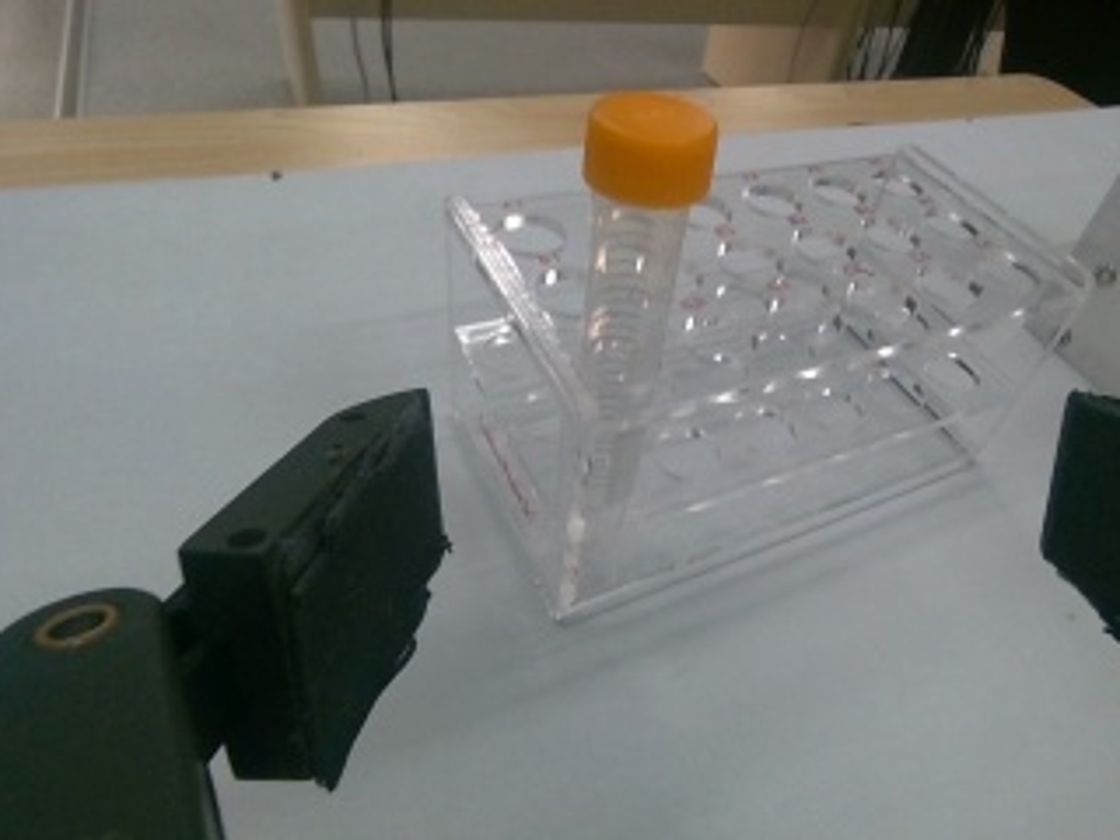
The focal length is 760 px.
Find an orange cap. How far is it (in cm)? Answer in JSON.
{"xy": [652, 131], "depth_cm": 11.4}
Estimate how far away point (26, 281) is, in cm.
24.1
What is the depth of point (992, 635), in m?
0.21
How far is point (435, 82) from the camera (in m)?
1.97
